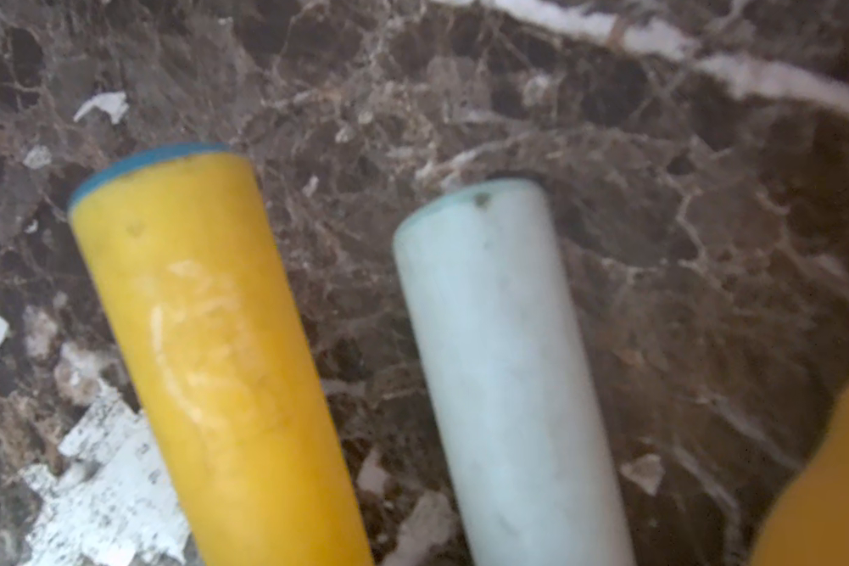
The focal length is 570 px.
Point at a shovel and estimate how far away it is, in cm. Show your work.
Location: (242, 417)
Edges: (195, 542), (353, 489)
Size in pixels = √((353 - 195)² + (542 - 489)²) = 167 px
Physical size ≈ 2.1 cm
Distance = focal length · physical size / size in pixels = 570 · 2.1 / 167 = 7.2 cm
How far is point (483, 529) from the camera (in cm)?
8.3
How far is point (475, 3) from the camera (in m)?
0.114
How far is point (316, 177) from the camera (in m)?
0.115
